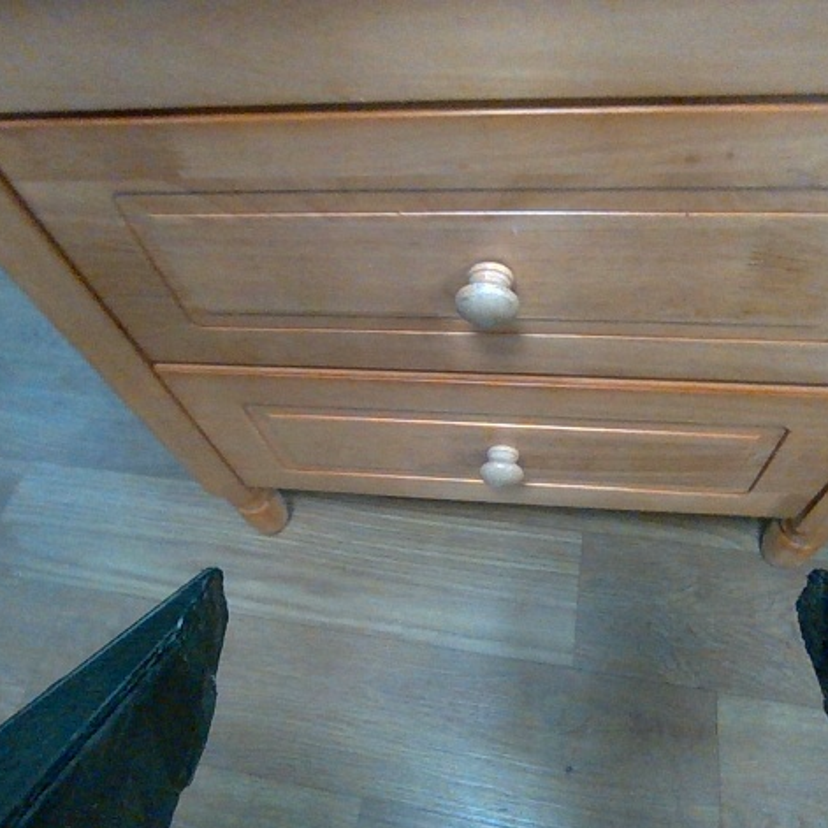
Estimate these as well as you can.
After a top-bottom mirror of this image, would the part of the drawer near 591,443 sit in the right or left half? Answer: Right
Suppose another picture is butted against this photo's right edge. Is the drawer near 591,443 nearer that shared border than the opposite edge? Answer: Yes
